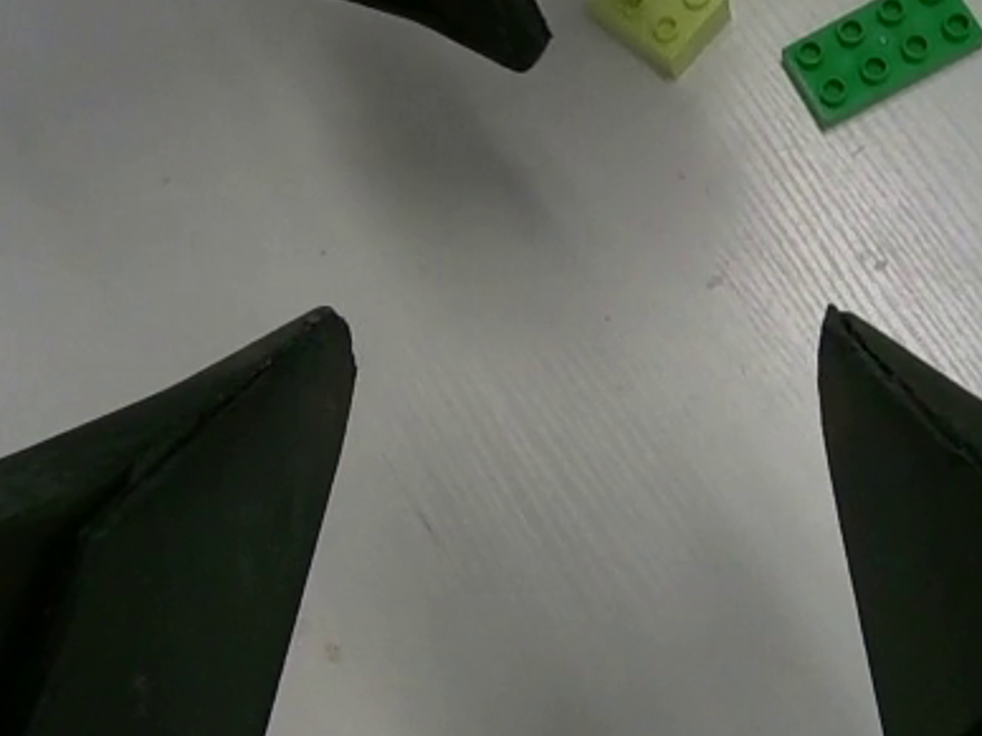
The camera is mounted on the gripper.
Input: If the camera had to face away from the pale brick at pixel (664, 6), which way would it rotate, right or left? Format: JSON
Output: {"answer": "left"}
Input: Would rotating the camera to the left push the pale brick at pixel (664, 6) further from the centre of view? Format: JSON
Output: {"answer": "yes"}
